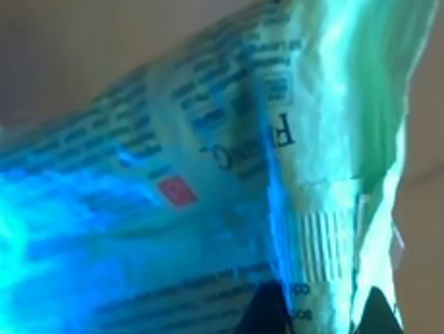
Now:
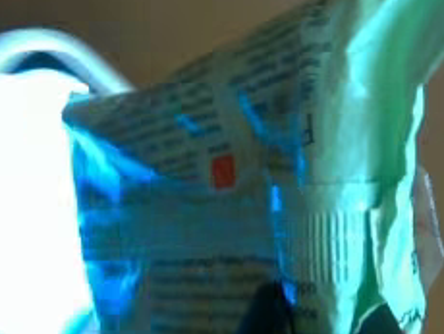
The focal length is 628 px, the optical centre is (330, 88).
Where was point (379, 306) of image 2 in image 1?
on the gripper
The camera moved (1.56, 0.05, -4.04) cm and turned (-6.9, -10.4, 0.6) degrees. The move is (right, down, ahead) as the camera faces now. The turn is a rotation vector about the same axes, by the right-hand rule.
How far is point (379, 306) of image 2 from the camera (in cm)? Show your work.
In image 1: it moves with the camera, so can't triangulate
Depth by eye ≈ 8.2 cm
